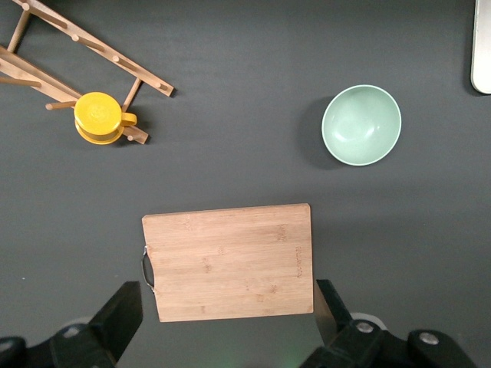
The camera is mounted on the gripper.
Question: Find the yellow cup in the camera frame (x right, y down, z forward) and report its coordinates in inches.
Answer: (-8.8, -3.9, 17.9)

